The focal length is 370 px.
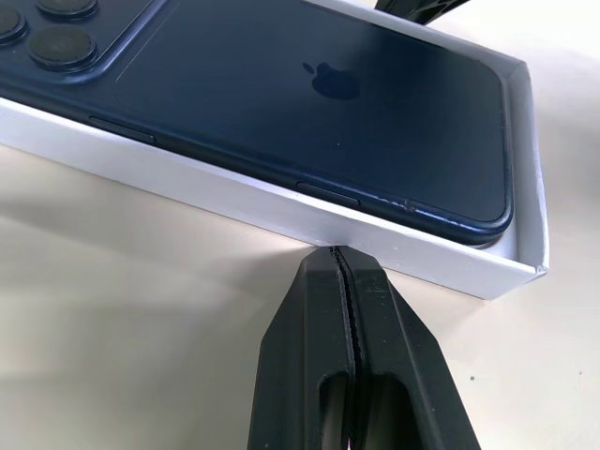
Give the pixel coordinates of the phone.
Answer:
[282, 104]

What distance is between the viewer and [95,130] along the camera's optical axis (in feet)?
0.30

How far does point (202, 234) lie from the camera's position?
0.10 meters

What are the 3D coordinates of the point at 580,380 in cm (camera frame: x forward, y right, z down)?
(10.2, 7.8, 4.3)

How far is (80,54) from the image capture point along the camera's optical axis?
0.10m

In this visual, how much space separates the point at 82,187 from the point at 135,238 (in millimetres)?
22

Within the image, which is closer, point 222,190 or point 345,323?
point 345,323

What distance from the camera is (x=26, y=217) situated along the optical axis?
0.10 m

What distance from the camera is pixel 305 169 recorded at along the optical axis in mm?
92

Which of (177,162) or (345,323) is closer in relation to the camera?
(345,323)

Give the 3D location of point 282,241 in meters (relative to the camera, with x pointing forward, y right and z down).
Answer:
(0.102, -0.005, 0.004)

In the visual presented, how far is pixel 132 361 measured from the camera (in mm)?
85

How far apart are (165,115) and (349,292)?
0.06 meters

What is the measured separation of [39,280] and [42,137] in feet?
0.12

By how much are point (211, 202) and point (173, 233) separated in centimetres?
1.5

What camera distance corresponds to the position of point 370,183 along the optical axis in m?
0.09

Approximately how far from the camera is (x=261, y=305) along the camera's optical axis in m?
0.10

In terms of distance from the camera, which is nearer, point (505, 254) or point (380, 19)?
point (505, 254)
